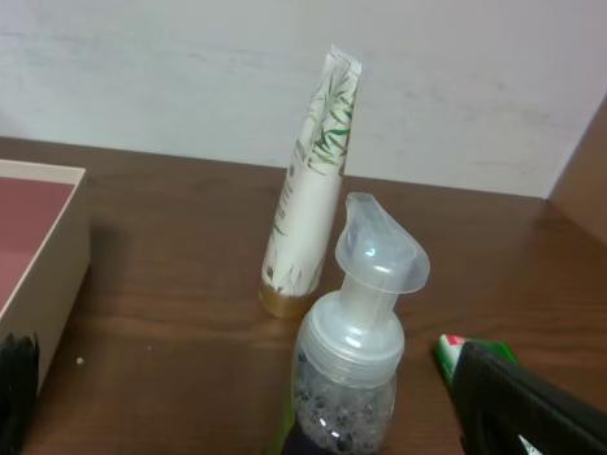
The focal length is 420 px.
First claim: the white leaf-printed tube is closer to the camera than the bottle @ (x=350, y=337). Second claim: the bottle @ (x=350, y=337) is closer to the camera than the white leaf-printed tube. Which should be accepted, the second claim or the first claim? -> the second claim
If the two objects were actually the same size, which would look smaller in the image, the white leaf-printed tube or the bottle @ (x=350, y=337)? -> the white leaf-printed tube
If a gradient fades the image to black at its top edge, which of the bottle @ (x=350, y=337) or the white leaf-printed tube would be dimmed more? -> the white leaf-printed tube
